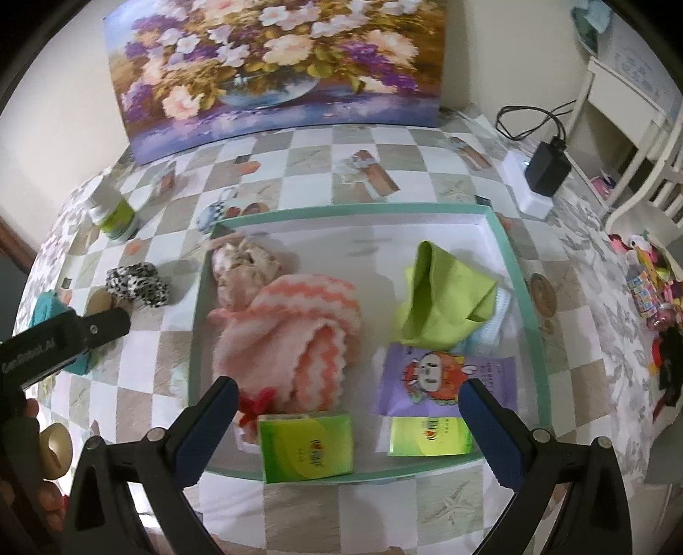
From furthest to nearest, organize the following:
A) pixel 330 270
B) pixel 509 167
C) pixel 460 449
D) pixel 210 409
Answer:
pixel 509 167 > pixel 330 270 > pixel 460 449 > pixel 210 409

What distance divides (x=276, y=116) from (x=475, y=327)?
0.421 meters

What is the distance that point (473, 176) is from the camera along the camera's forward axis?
0.314m

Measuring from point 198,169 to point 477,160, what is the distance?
43.1 cm

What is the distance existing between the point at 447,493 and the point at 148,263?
1.182 ft

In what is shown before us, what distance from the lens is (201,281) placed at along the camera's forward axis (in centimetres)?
21.4

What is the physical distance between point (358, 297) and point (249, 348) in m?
0.102

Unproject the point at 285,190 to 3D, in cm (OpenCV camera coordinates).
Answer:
(-6.8, -10.8, 30.6)

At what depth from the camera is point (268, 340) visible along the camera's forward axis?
186 millimetres

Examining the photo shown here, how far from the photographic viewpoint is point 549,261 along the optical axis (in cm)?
25.1

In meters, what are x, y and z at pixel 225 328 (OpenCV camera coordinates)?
(-0.099, 0.042, 0.207)

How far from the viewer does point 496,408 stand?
0.073m

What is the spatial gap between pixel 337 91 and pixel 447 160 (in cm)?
20.4

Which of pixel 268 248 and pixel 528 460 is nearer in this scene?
pixel 528 460

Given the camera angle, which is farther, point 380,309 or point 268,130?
point 268,130

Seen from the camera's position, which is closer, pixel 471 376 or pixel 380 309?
pixel 471 376

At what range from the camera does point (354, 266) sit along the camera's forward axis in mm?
246

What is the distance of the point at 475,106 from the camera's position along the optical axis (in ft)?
1.318

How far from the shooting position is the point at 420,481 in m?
0.154

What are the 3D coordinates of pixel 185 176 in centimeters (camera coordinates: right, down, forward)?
(-24.9, -16.7, 34.8)

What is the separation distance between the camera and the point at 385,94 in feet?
1.141

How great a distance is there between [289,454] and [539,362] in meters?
0.212

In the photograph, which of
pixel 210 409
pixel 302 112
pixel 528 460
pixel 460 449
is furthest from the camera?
pixel 302 112
